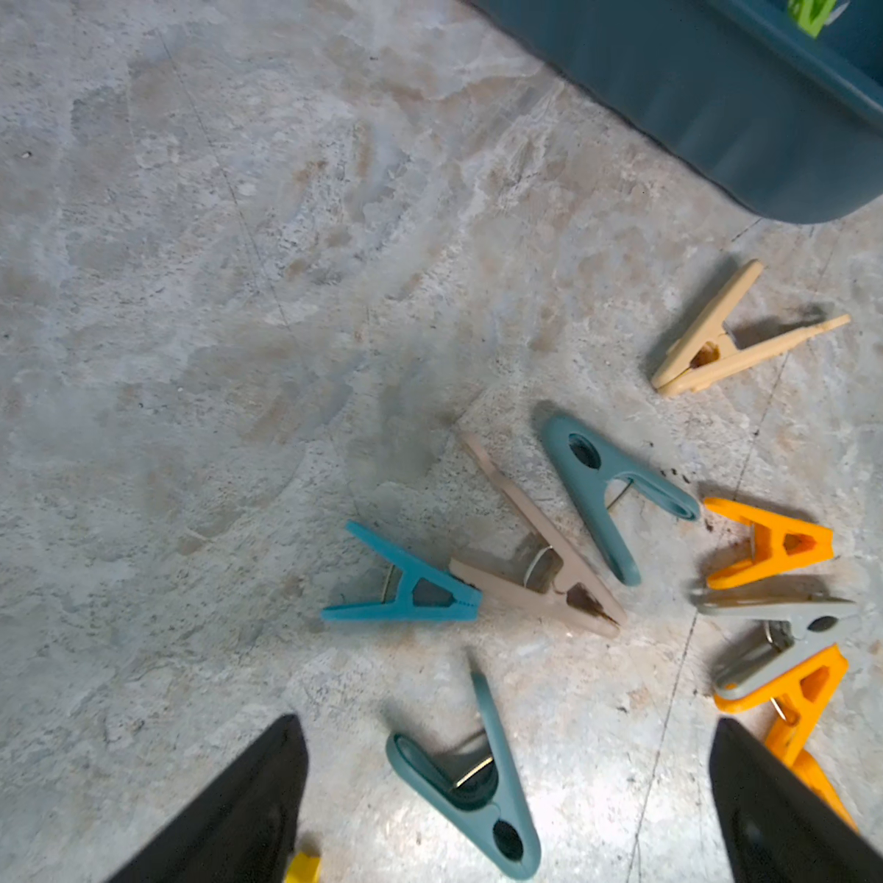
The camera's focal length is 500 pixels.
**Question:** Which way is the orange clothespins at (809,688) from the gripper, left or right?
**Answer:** right

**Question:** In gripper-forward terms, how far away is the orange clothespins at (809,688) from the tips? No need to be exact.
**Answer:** 0.06 m

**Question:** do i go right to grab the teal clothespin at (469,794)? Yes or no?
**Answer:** no

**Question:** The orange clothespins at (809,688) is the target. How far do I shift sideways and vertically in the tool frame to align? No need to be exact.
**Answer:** right by 0.10 m / down by 0.06 m

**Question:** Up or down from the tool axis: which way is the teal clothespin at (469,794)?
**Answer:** down

